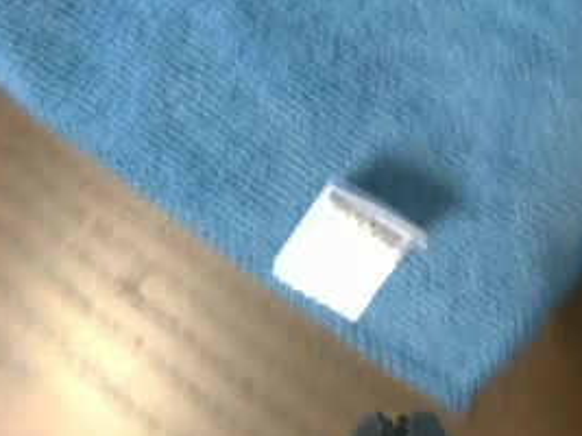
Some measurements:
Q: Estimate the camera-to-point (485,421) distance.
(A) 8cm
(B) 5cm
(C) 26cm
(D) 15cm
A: (D)
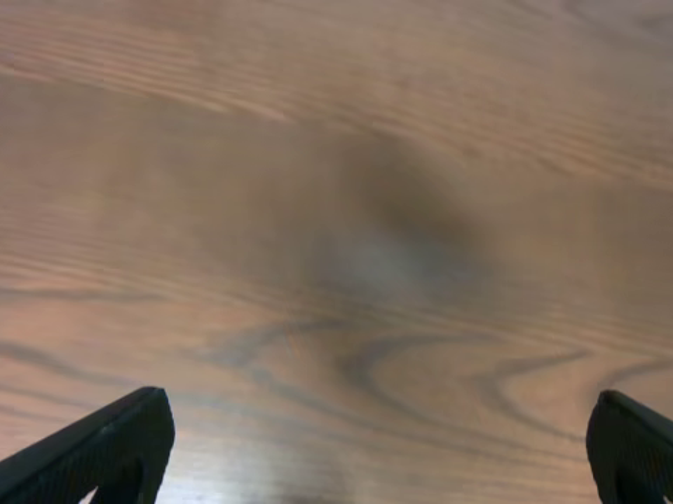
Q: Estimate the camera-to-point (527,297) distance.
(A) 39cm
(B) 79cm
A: (A)
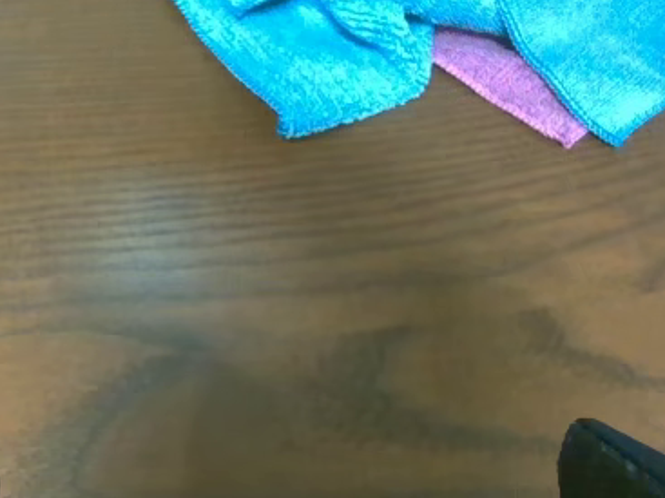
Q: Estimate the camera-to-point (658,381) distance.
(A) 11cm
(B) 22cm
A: (B)
